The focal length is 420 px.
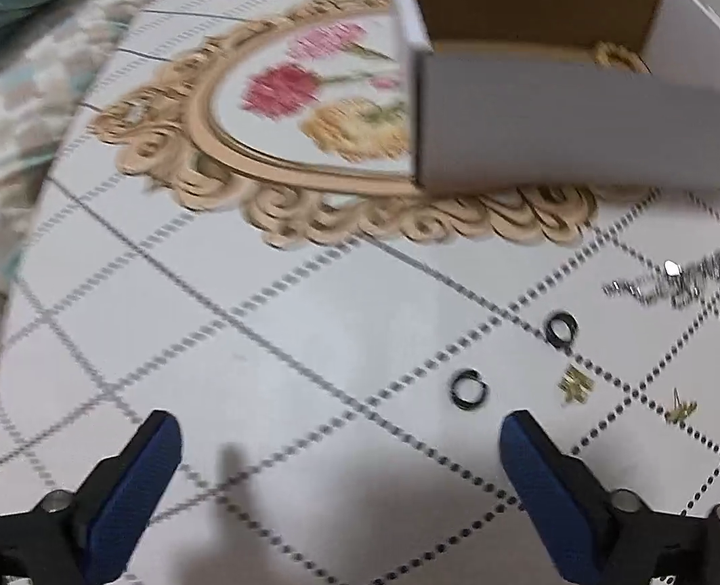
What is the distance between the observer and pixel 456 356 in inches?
5.79

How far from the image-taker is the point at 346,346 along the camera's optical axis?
152 millimetres

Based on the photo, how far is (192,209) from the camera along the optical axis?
0.601ft

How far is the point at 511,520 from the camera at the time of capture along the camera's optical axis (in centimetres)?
12.3

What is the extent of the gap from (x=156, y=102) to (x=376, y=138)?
0.15 metres

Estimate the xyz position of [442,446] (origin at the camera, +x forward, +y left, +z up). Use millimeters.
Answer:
(135, -29, -53)

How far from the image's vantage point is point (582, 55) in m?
0.20

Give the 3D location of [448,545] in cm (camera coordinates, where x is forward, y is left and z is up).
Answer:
(12.1, -3.1, -8.6)

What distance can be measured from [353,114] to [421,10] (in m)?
0.08

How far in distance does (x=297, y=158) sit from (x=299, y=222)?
0.04 m

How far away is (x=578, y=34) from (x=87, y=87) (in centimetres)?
37.6

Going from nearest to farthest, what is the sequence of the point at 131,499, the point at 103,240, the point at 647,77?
the point at 131,499 → the point at 647,77 → the point at 103,240

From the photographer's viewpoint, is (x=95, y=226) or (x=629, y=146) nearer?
(x=629, y=146)

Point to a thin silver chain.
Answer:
(667, 286)

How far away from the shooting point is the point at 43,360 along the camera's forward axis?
16.0cm

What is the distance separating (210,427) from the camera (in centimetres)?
14.4

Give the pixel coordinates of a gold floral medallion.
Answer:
(308, 106)

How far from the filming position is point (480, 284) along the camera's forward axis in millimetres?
157

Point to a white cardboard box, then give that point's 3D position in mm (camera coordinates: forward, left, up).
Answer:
(572,133), at (138, -83, 61)

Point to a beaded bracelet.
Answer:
[616,55]
